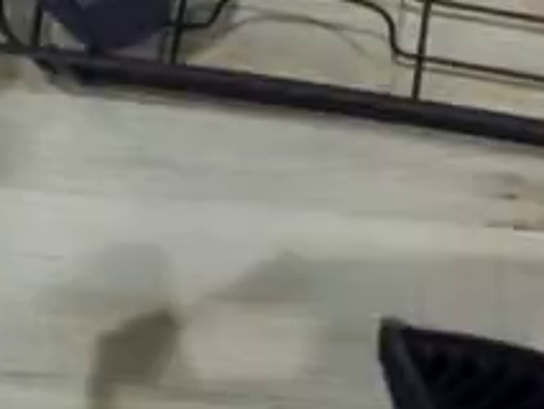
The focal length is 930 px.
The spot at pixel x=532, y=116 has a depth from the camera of 449 mm.
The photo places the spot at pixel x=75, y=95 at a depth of 435 mm.
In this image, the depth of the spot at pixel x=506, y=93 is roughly 450 mm.
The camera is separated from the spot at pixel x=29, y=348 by 417 mm.
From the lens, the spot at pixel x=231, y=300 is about 427 mm away.
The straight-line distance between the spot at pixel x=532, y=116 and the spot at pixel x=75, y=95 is 211 mm.
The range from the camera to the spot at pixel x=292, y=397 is 423 mm.
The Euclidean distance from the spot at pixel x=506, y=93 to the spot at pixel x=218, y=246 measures 150 mm.
